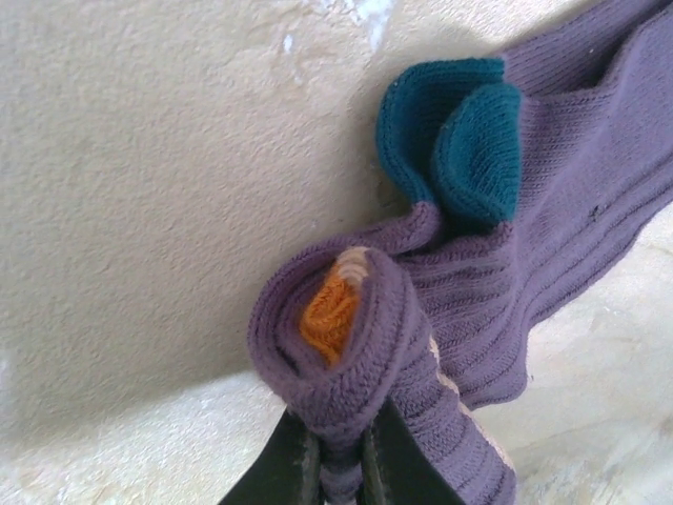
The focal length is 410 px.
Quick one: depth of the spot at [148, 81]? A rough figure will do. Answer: 7 cm
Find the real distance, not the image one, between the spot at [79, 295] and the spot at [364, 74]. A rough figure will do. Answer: 8 cm
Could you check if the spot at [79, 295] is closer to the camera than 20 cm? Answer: yep
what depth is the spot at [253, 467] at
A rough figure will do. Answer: 6 cm
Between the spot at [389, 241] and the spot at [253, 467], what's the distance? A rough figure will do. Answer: 5 cm
